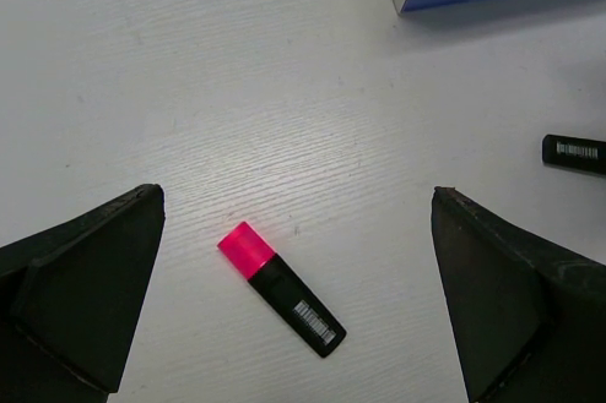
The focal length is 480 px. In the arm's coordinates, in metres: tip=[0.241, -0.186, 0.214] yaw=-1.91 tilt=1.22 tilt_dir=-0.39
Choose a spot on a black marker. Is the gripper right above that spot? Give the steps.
Black marker: pixel (243, 248)
Where the gripper would land: (270, 257)
Error right in the picture ~ -0.018 m
Error up in the picture ~ 0.005 m
Picture right, in the arm's axes = (cos(yaw), sin(yaw)) = (cos(-1.91), sin(-1.91)) = (-0.333, -0.943)
Picture up, in the arm's axes = (-sin(yaw), cos(yaw)) = (0.943, -0.333)
Move = error right * picture right + error up * picture up = -0.018 * (-0.333, -0.943) + 0.005 * (0.943, -0.333) = (0.011, 0.015) m
New position = tip + move = (0.241, -0.186) + (0.011, 0.015) = (0.252, -0.171) m
Length of the move = sqrt(0.011**2 + 0.015**2) = 0.019 m
Lined up (within 0.02 m)? 0.019 < 0.02, so yes
